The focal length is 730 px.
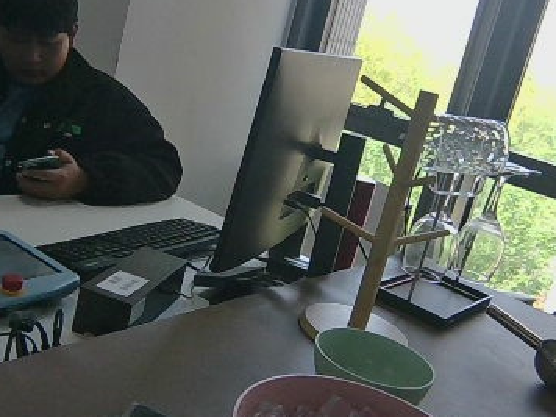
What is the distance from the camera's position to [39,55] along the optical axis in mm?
1634

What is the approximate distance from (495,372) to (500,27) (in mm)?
2137

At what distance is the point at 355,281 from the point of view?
1214 mm

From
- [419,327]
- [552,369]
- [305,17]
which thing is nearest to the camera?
[552,369]

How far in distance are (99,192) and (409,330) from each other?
804 millimetres

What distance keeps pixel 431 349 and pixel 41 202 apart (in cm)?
87.2

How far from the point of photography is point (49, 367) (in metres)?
0.713

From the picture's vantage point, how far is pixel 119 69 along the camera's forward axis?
2.336 metres

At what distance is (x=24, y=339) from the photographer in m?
0.829

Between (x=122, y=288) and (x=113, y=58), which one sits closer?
(x=122, y=288)

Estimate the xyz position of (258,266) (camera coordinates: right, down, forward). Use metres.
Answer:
(-0.038, 0.110, 1.389)

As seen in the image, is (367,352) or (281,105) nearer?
(367,352)

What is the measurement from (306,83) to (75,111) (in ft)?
2.645

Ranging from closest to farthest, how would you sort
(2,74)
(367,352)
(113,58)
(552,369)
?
(367,352)
(552,369)
(2,74)
(113,58)

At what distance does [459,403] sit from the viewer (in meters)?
0.881

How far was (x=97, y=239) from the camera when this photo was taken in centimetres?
131.3

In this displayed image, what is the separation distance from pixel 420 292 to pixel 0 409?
2.471ft

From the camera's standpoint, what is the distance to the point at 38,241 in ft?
4.219

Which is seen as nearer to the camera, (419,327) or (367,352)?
(367,352)

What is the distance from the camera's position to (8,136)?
1647mm

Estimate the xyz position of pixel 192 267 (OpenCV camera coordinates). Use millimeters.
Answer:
(-159, 111, 1352)

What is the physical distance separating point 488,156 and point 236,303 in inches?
15.06

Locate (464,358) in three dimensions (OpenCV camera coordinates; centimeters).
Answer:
(25.7, 20.7, 101.9)
